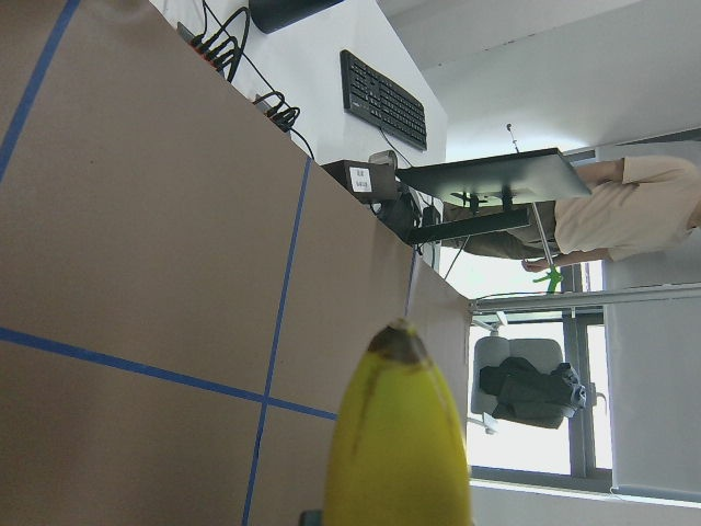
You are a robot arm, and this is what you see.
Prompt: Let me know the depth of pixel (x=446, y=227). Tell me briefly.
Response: About 126.5 cm.

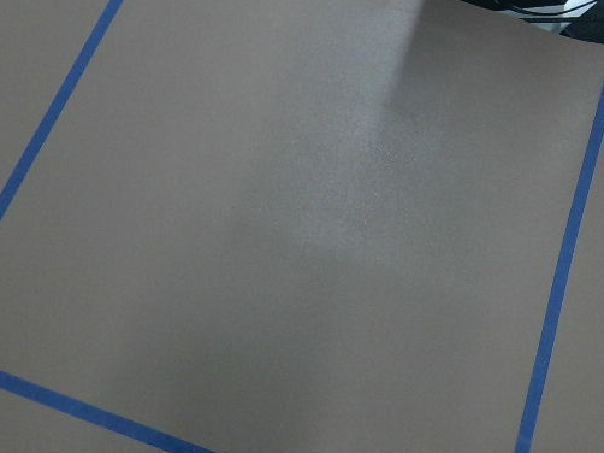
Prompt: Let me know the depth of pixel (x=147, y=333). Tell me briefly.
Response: About 38.3 cm.

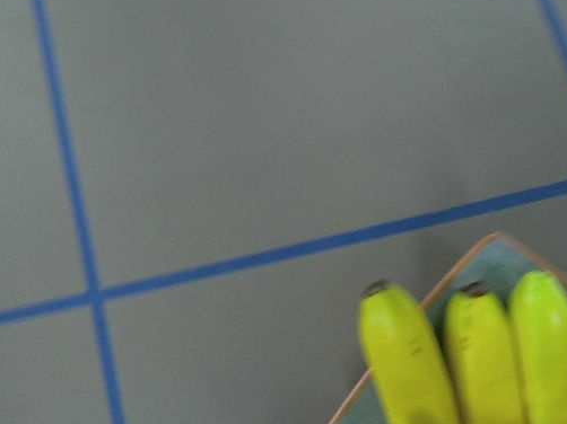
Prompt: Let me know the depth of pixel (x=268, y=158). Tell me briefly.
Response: About 41.6 cm.

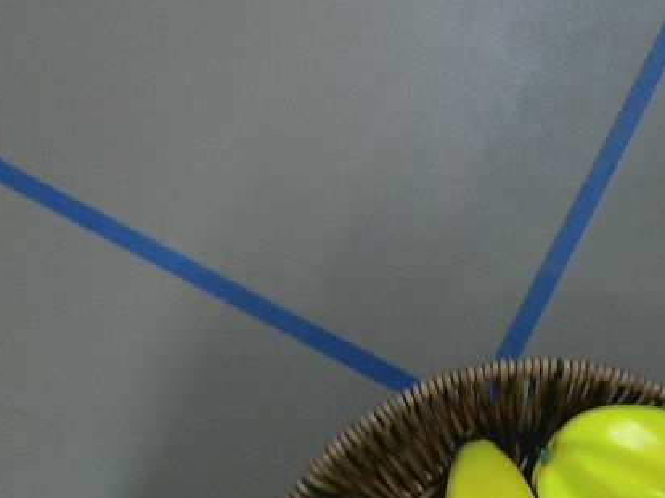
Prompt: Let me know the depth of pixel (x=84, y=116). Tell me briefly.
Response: About 36.0 cm.

